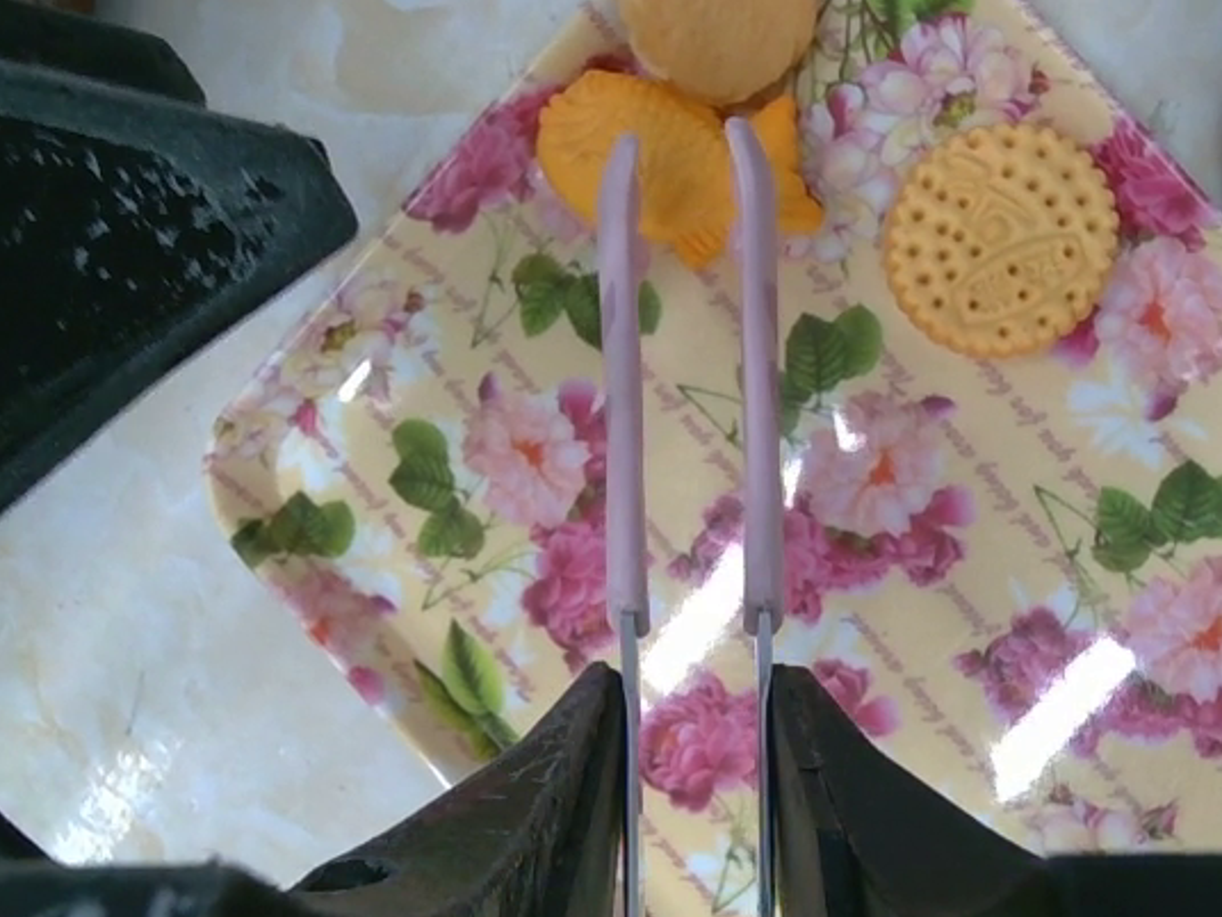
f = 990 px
From the camera's angle, does the biscuit at (1001, 226) head right if it's pushed at the orange snack at (612, 106)?
Options: yes | no
-> no
Scanning the image column by column from left to right, which do you reach first, the orange snack at (612, 106) or the biscuit at (1001, 226)?
Options: the orange snack | the biscuit
-> the orange snack
